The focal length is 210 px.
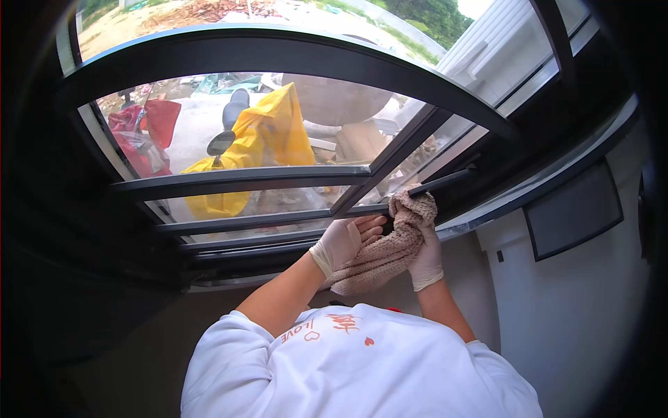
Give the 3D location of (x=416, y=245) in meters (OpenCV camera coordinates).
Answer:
(0.145, 0.060, 0.336)

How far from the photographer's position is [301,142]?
4.064ft

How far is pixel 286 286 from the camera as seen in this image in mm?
319

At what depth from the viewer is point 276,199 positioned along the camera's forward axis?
1.26 metres

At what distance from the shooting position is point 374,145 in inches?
74.37

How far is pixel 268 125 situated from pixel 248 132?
0.335 ft

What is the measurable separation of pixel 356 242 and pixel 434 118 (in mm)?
302

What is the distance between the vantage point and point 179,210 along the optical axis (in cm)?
164.4

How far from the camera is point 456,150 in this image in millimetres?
297

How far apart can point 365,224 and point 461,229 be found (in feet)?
5.87

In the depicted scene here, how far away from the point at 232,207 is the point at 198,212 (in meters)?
0.15

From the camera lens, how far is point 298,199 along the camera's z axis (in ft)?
4.09

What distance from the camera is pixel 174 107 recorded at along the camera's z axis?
92.2 cm

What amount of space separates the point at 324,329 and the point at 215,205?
0.73m

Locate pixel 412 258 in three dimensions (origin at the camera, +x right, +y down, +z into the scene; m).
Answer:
(0.141, 0.084, 0.341)

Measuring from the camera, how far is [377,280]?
377mm

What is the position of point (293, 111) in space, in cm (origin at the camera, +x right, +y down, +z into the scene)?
(-18.1, -49.3, 97.8)
